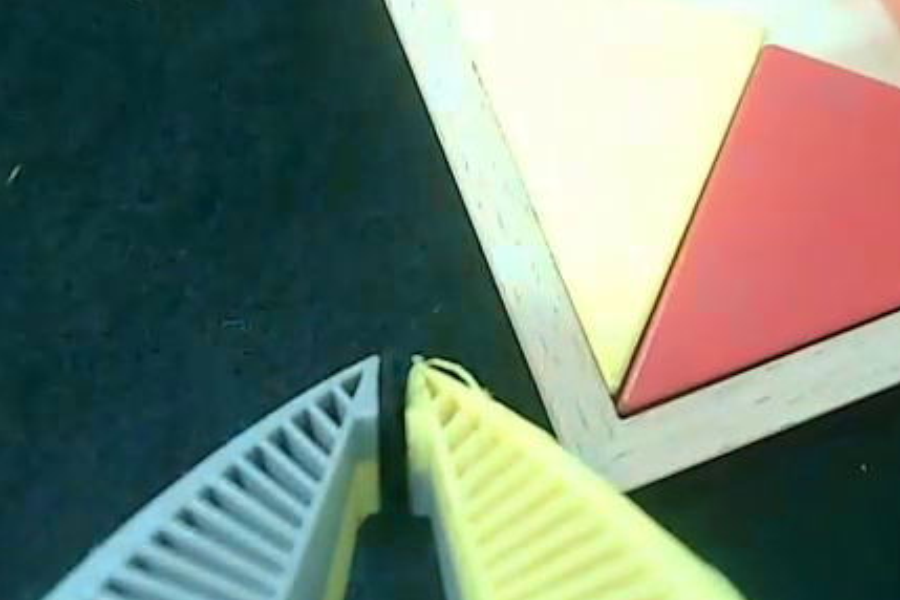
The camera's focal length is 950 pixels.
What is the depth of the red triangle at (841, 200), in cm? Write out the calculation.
Real size ≈ 4.9 cm
Endpoints: (782, 49), (885, 311)
Size in pixels = √((885 - 782)² + (311 - 49)²) = 282 px
Distance from the camera = focal length × real size / size in pixels = 950 × 4.9 / 282 = 16.5 cm
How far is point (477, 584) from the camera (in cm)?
9.5
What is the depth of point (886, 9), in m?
0.17
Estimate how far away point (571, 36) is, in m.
0.17
